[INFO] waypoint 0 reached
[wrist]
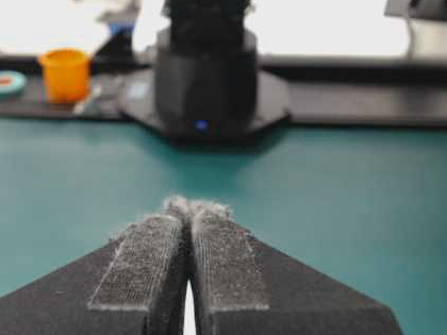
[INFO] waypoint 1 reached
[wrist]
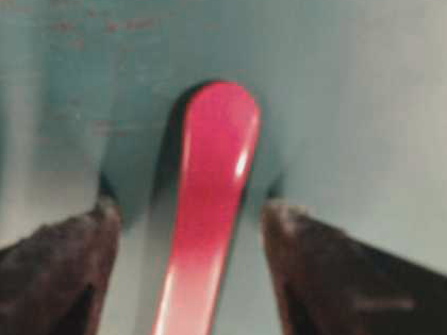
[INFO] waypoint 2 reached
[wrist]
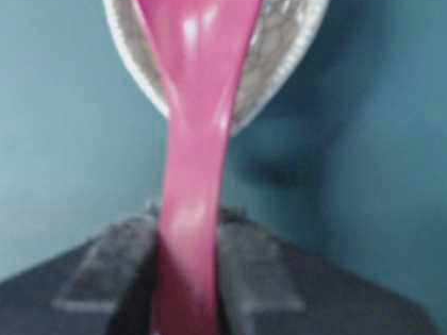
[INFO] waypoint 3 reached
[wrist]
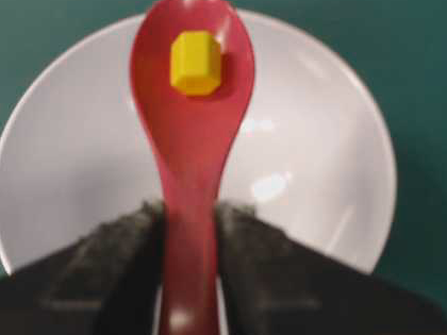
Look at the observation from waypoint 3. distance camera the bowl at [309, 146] approx. 30.2 centimetres
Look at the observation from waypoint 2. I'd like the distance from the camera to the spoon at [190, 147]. approx. 16.3 centimetres
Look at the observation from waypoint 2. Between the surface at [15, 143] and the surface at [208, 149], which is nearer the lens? the surface at [208, 149]
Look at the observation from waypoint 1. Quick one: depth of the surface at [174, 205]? approx. 17.5 centimetres
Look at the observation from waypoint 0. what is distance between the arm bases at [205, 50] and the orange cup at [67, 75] approx. 20.2 centimetres
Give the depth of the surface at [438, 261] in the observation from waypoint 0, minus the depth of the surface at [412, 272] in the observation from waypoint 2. 43.5 centimetres
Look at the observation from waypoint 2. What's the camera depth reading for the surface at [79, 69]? approx. 21.4 centimetres
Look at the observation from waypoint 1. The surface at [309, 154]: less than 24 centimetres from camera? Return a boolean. true
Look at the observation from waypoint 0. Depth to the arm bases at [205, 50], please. approx. 75.6 centimetres
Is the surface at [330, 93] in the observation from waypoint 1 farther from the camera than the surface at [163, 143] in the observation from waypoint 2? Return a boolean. false
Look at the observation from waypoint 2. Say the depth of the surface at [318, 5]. approx. 18.1 centimetres
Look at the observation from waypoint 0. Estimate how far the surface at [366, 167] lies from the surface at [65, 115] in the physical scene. approx. 35.9 centimetres
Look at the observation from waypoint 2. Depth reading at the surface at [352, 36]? approx. 20.6 centimetres
